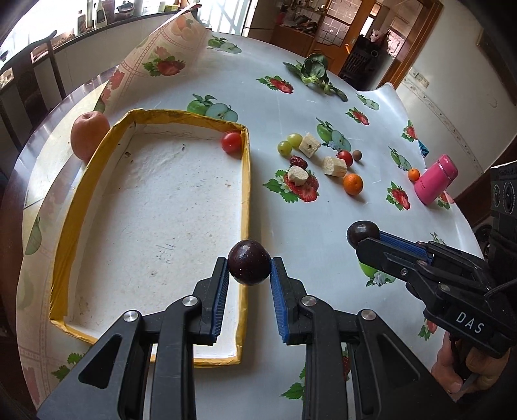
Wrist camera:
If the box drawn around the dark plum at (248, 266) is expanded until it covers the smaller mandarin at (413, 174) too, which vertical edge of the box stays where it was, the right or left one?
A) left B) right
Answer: A)
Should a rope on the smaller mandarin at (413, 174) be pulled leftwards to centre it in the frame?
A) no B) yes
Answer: B)
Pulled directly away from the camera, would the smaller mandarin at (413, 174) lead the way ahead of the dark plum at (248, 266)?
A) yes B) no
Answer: A)
